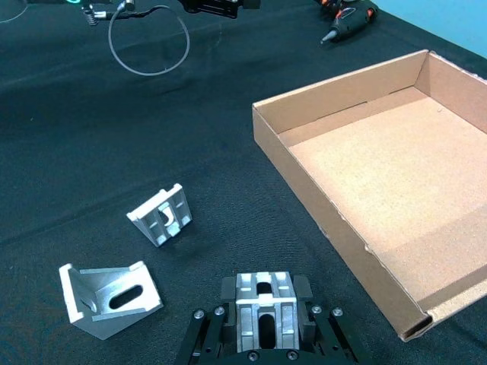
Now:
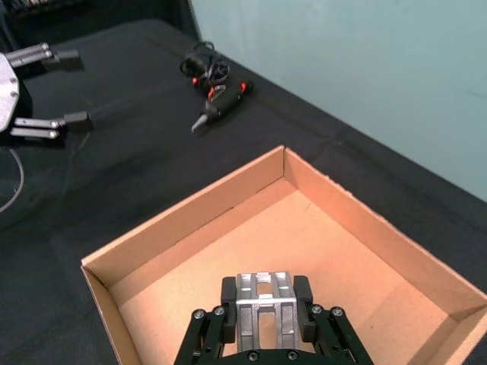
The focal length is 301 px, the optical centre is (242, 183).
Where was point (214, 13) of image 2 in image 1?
out of view
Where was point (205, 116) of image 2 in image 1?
[334, 32]
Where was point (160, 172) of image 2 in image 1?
[292, 71]
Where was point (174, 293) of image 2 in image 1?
[320, 152]
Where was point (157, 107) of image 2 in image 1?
[281, 25]
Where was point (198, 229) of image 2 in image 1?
[335, 112]
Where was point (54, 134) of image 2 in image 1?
[235, 0]
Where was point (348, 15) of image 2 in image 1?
out of view
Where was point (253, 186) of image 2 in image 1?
[389, 85]
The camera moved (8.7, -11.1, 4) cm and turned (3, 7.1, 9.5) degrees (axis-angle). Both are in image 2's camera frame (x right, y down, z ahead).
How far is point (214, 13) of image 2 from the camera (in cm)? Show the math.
In image 1: out of view, so can't triangulate
Depth by eye ≈ 100.2 cm
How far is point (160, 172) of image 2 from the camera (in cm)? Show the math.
In image 1: (292, 71)
Lens distortion: small
Without the rotation = (292, 71) rotated by (-3, -7.1, -9.5) degrees = (237, 86)
Shift in y = 86 − 172 = -86 px
Pixels from centre = 86 − 183 = -97 px
Depth = (focal length × move down − pixels from centre × move ahead) ÷ shift = (301 × (-11.1) − (-97) × 4) ÷ (-86) = (-3341.1 − (-388)) ÷ (-86) = -2953.1 ÷ (-86) = 34.3 cm
